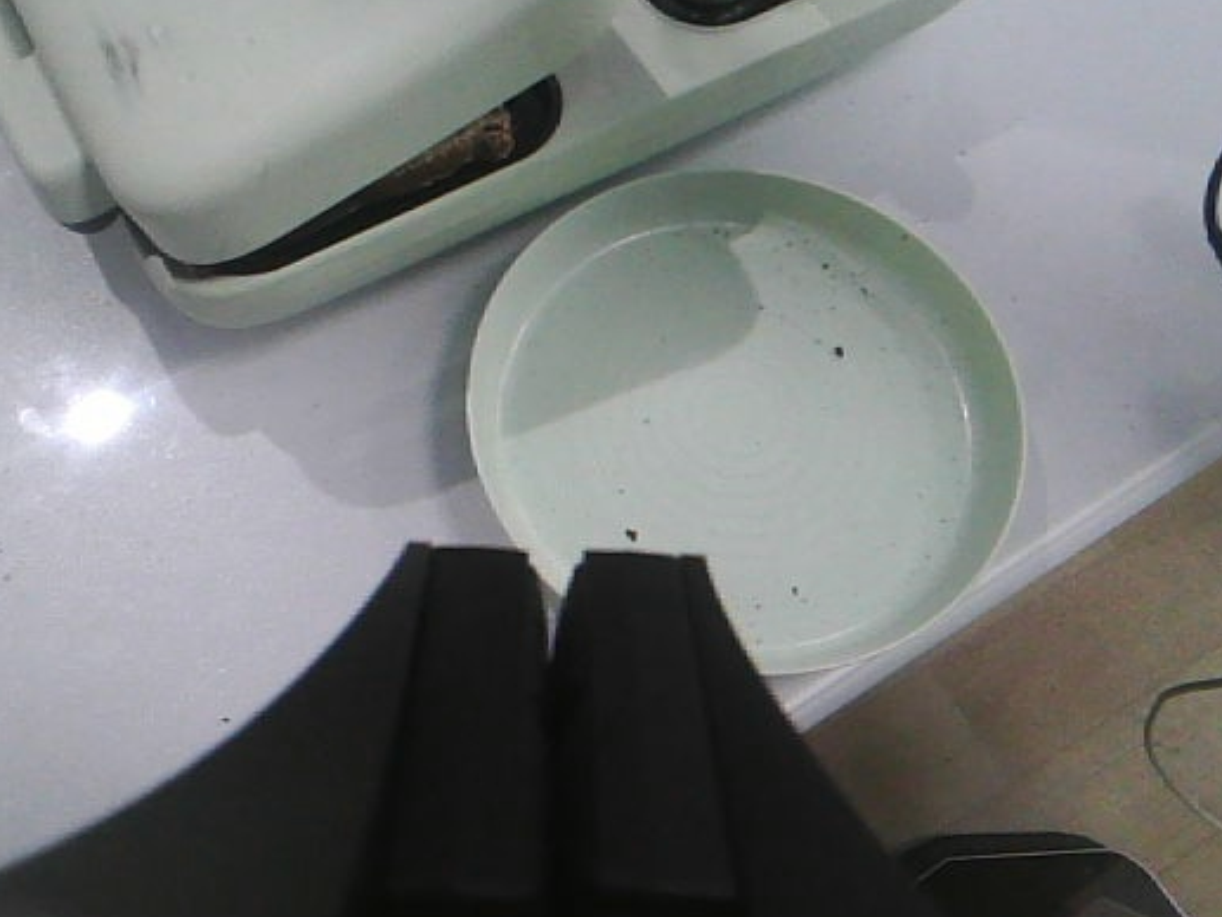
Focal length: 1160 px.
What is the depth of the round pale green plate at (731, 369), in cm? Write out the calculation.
Actual size ≈ 18.5 cm
Edges: (487, 308), (1010, 514)
Size in the image = √((1010 - 487)² + (514 - 308)²) = 562 px
Depth = focal length · actual size / size in the image = 1160 · 18.5 / 562 = 38.2 cm
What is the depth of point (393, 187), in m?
0.36
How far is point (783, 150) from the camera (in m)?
0.46
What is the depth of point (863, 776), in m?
1.13
